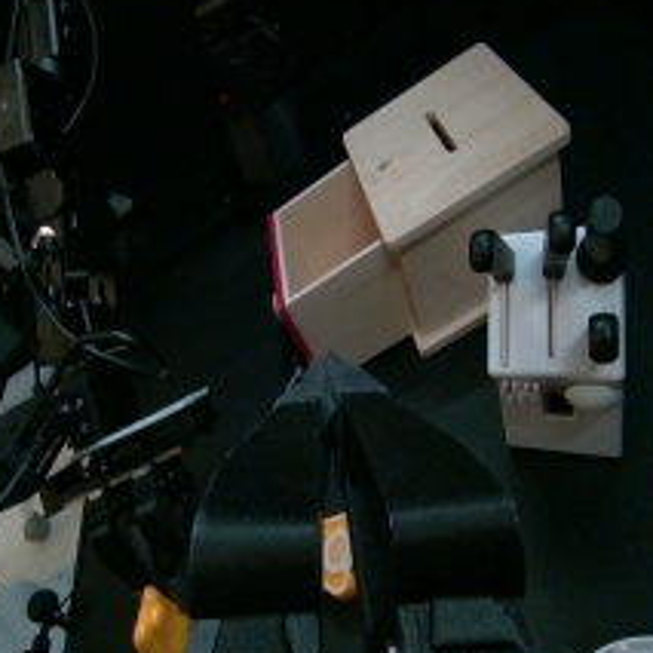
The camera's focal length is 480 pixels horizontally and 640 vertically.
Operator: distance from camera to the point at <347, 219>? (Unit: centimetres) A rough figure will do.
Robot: ~50 cm
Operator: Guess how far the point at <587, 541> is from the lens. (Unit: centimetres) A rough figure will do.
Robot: ~33 cm
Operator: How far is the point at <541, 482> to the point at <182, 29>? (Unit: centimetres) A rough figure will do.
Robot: ~65 cm
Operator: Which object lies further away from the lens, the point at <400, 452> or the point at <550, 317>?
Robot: the point at <550, 317>
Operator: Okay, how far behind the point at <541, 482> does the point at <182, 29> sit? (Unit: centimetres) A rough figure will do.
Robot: ~34 cm
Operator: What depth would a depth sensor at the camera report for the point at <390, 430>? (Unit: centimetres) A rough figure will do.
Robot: ~10 cm
